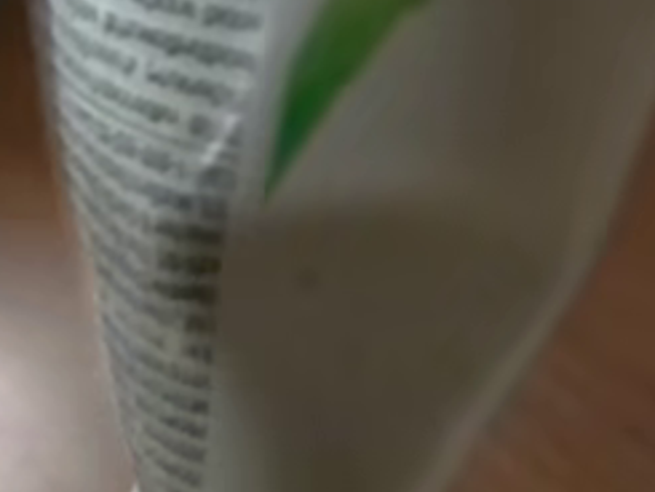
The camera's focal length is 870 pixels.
> What distance separates the point at 330,381 from the camera?
6.2 cm
> Tell me the distance between the camera and the point at 25,314.
51.8 cm
> Camera-wise, the point at 60,250 or the point at 196,135, which is closer?
the point at 196,135
> the depth at the point at 38,92?
55.7 cm
